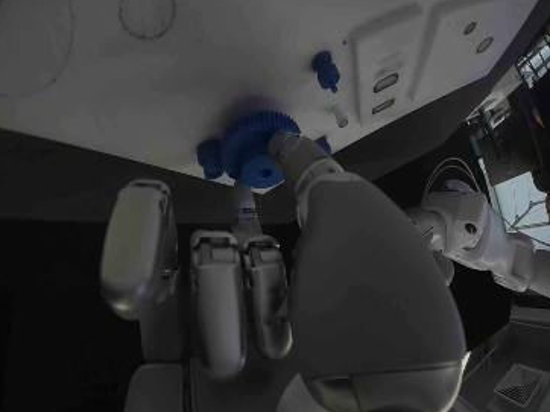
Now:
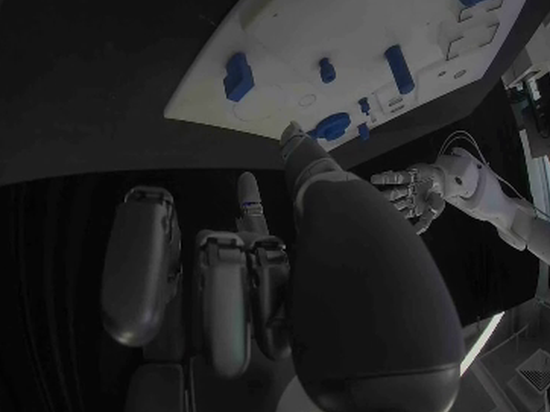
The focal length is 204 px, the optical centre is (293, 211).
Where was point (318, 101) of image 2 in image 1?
[190, 24]
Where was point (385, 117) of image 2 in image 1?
[355, 130]
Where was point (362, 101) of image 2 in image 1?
[320, 57]
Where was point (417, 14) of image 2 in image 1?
out of view
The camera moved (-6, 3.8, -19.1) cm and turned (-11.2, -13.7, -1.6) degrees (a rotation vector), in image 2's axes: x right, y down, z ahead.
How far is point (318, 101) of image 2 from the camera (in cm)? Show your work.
In image 1: (190, 24)
Lens distortion: too large to triangulate
Depth: about 25.4 cm
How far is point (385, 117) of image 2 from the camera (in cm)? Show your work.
In image 1: (355, 130)
Lens distortion: too large to triangulate
Depth: about 38.5 cm
